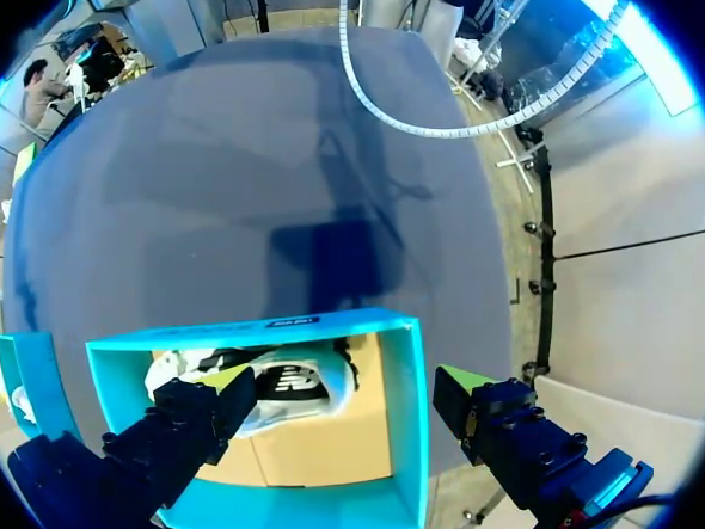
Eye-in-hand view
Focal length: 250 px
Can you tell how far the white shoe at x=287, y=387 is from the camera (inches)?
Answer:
Somewhere near 10 inches.
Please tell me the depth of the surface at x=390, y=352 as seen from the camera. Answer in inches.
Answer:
Roughly 11 inches from the viewpoint.
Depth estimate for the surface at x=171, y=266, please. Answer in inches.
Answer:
Its depth is about 12 inches.
